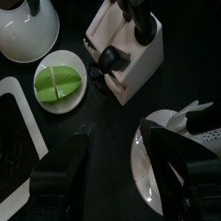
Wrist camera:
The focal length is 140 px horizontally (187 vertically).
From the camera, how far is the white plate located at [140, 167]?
21.4 centimetres from the camera.

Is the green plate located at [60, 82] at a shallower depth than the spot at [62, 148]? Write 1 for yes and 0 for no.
0

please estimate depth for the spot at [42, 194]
It's about 7.0 centimetres away.

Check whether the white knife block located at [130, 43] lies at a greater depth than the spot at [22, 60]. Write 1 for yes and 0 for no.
0

